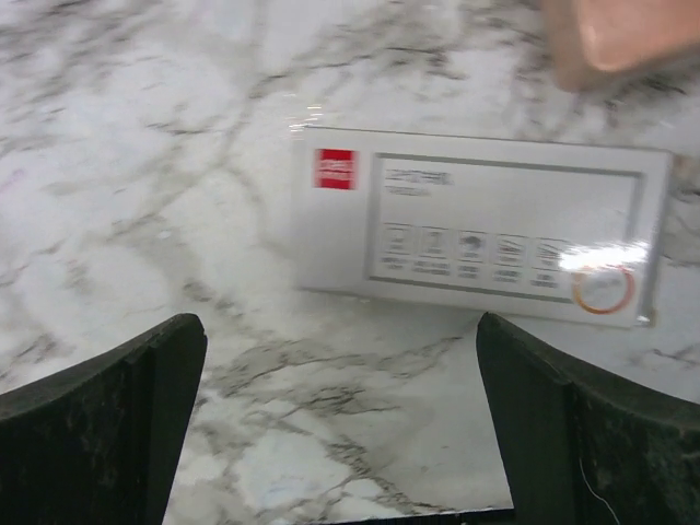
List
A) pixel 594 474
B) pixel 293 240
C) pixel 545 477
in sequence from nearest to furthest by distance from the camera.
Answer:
pixel 594 474 < pixel 545 477 < pixel 293 240

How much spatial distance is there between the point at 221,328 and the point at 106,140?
0.095 meters

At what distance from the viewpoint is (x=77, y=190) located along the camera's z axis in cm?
21.3

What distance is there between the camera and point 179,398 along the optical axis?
0.130 m

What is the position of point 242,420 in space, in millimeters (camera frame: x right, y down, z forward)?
(-50, 74, 222)

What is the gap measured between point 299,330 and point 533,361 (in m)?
0.122

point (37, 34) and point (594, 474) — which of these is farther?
point (37, 34)

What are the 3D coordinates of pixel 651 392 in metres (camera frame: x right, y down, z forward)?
(0.055, 0.024, 0.085)

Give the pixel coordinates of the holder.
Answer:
(479,228)

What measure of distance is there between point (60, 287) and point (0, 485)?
0.185 m

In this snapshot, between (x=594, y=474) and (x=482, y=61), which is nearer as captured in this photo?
(x=594, y=474)

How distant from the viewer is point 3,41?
20.5cm

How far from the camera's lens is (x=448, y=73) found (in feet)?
0.563

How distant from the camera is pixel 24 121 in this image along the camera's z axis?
0.692 feet

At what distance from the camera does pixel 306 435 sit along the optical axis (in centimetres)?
21.6

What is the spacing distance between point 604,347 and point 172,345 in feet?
0.512

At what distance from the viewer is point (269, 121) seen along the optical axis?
0.189m

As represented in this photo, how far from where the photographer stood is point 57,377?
95 millimetres
